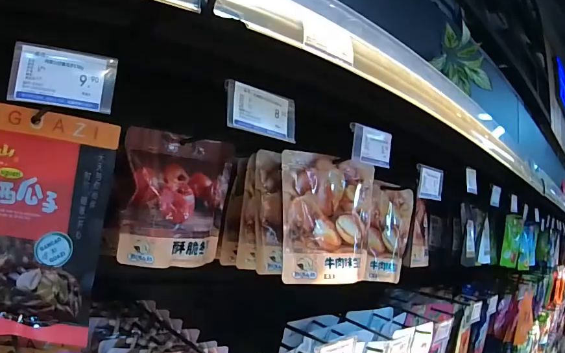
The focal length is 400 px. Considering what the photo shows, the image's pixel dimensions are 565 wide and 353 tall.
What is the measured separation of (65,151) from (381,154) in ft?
1.21

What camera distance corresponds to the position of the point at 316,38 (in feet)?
1.12

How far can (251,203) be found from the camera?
533 millimetres

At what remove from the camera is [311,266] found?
47.2cm

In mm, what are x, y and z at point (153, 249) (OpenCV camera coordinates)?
(-142, 82, 422)

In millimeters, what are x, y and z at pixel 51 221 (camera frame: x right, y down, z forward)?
(-216, 41, 330)

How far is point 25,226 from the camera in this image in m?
0.31

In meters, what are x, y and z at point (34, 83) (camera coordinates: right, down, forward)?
(-0.166, -0.069, 0.231)

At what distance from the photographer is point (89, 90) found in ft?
0.86

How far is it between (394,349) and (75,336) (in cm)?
46.8

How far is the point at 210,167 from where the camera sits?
48.9 centimetres

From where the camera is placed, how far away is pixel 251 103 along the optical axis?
352mm

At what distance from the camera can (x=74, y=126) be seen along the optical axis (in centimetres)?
34.9

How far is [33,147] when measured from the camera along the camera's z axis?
0.32m
